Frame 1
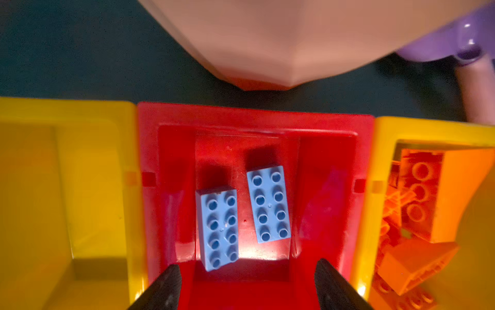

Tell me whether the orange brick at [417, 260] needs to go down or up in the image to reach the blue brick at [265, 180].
up

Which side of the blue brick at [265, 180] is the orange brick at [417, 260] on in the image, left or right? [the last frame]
right

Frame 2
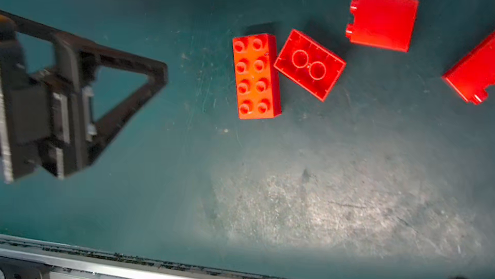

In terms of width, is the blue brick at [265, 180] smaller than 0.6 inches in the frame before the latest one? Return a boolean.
false

